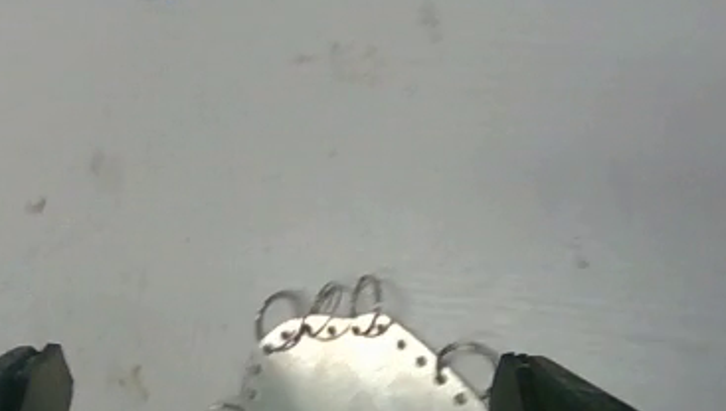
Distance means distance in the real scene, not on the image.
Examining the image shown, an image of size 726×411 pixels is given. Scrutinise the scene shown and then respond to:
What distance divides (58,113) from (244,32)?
0.098 meters

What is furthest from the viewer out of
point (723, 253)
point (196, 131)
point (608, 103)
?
point (196, 131)

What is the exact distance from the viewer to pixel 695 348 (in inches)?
11.48

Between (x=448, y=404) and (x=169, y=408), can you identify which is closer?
(x=448, y=404)

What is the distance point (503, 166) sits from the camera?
0.323 meters

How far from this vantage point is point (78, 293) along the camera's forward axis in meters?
0.368

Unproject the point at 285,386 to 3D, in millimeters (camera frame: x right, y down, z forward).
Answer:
(-30, 71, 331)

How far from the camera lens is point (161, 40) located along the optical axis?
14.95 inches

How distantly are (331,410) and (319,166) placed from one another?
0.314 feet

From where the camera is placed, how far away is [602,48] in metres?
0.321

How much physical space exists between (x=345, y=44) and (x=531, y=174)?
93 millimetres

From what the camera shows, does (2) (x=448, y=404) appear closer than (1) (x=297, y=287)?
Yes

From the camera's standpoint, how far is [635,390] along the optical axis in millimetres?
294

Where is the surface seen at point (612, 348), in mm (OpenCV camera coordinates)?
(85, 49, 299)

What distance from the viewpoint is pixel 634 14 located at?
32.0 centimetres

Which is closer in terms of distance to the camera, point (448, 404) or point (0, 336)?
point (448, 404)

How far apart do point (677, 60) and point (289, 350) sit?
0.176 m

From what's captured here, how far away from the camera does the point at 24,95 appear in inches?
15.66

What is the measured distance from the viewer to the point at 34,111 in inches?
15.53

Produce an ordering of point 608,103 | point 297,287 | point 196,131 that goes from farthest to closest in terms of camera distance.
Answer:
point 196,131, point 297,287, point 608,103

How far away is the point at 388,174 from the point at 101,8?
16.3cm

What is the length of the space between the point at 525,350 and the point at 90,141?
0.211m

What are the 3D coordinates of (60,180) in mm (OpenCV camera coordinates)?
(-138, -11, 382)
